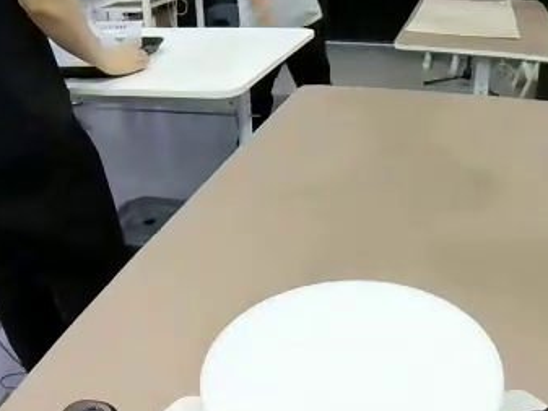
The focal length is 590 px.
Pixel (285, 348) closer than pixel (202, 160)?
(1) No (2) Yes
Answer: (2) Yes
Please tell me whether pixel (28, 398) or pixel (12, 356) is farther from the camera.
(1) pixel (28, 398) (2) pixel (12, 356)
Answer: (2) pixel (12, 356)
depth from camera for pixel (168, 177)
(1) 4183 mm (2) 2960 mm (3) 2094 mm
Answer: (2) 2960 mm
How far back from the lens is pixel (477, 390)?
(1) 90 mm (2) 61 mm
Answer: (1) 90 mm
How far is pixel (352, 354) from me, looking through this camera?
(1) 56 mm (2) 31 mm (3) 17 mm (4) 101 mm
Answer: (4) 101 mm
